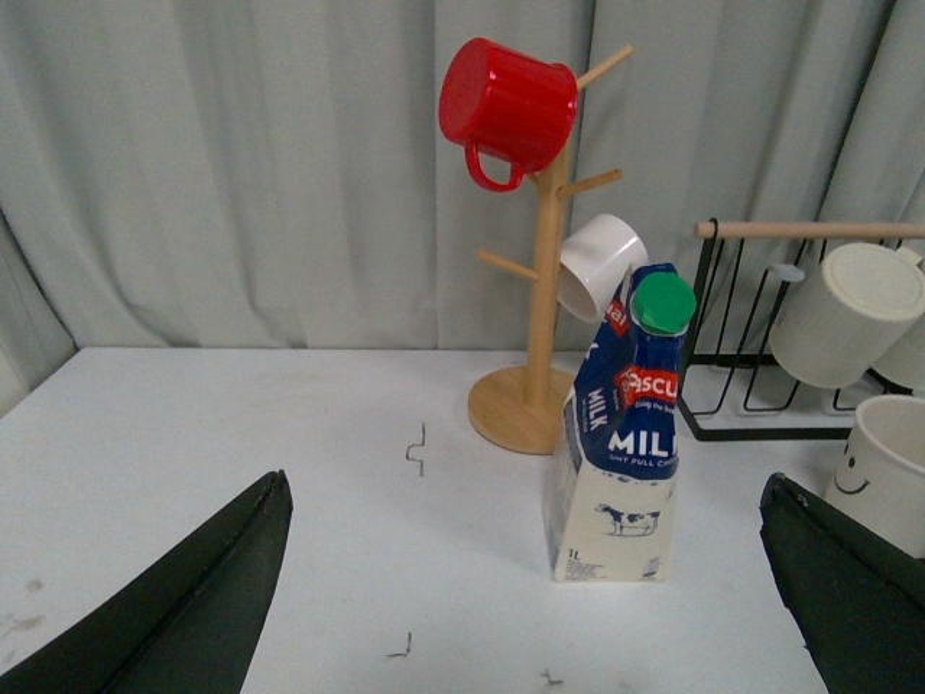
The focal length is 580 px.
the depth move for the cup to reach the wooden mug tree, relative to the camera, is farther
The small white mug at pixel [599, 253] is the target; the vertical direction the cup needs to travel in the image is down.
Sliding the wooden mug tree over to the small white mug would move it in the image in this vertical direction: up.
